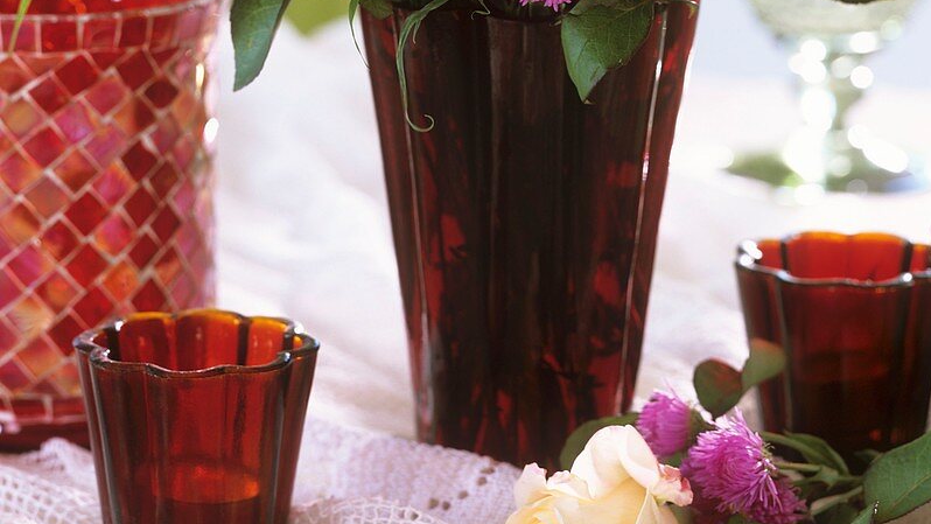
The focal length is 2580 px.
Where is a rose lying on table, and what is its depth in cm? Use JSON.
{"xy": [720, 491], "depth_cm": 84.1}
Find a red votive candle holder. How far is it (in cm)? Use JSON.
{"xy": [198, 437], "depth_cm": 85.3}
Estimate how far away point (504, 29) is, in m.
0.897
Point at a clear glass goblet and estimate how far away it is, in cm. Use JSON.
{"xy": [849, 54], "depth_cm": 130.3}
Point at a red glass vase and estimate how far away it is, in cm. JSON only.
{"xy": [522, 219], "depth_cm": 91.9}
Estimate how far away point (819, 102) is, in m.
1.321
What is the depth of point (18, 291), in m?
0.974
